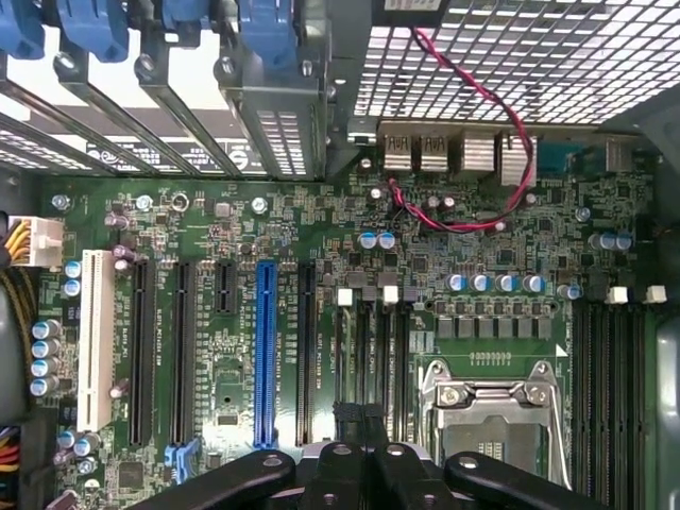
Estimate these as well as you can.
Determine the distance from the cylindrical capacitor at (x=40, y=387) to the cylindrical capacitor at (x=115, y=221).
The vector from the cylindrical capacitor at (x=40, y=387) to the cylindrical capacitor at (x=115, y=221) has a length of 3.5 in.
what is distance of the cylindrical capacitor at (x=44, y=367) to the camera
The distance between the lens and the cylindrical capacitor at (x=44, y=367) is 7.9 in.
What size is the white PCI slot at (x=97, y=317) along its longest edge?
Tip to tip, the white PCI slot at (x=97, y=317) measures about 3.4 in.
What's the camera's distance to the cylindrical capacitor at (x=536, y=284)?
The camera sees the cylindrical capacitor at (x=536, y=284) at a depth of 8.4 in.
